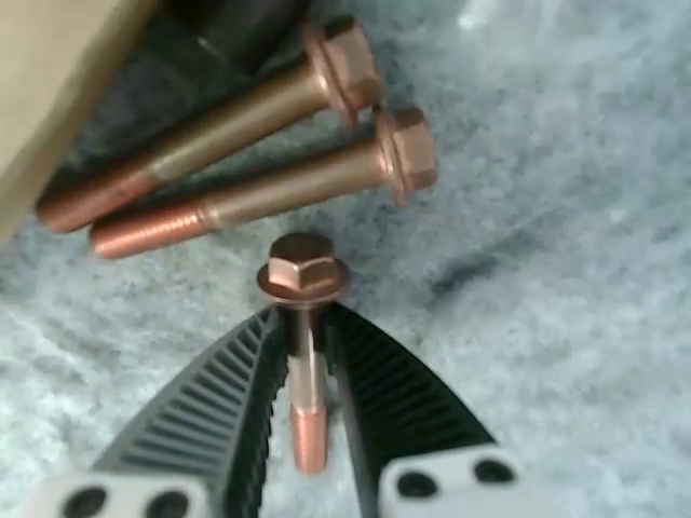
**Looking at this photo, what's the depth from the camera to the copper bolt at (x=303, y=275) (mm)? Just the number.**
109

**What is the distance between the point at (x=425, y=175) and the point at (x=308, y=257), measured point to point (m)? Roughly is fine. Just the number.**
0.03

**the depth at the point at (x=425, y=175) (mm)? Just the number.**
96

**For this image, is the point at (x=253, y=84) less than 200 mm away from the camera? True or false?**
True

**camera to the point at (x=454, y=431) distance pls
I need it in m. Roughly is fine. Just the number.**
0.09

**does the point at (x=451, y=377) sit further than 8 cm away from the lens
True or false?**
True

